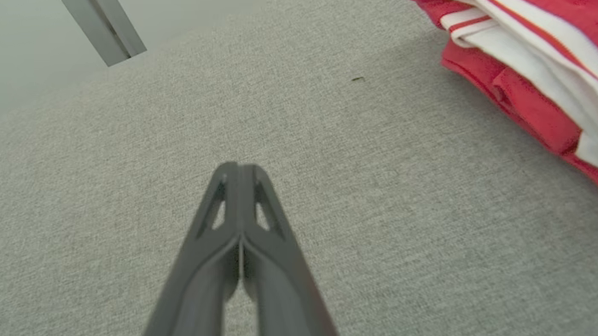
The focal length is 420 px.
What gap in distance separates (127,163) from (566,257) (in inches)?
9.17

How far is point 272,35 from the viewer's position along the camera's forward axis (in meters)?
0.331

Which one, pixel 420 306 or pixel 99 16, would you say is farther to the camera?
pixel 99 16

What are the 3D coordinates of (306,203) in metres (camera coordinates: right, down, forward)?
(0.003, 0.017, 0.207)

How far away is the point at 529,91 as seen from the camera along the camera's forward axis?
0.182 m

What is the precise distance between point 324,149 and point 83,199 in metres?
0.157

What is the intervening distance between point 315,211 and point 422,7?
116mm

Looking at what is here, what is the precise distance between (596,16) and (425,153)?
0.082 meters

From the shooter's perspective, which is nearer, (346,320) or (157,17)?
(346,320)

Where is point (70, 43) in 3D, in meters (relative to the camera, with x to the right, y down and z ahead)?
(-0.377, -0.207, 0.633)

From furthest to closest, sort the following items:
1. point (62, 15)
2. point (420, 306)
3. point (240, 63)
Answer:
point (62, 15) > point (240, 63) > point (420, 306)

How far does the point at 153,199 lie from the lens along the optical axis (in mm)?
235

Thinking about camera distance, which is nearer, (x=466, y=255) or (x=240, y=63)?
(x=466, y=255)

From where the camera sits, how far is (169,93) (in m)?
0.318

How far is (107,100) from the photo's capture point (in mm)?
348

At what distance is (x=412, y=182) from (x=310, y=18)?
184 millimetres

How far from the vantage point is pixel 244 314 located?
0.175 meters

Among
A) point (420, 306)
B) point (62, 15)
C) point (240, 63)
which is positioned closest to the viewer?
point (420, 306)

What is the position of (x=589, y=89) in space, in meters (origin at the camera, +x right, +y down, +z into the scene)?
(0.097, -0.027, 0.156)

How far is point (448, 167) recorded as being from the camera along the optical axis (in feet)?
0.660

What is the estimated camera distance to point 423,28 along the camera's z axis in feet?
0.906

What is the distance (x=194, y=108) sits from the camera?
0.949 feet

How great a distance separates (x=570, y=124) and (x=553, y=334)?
0.250ft
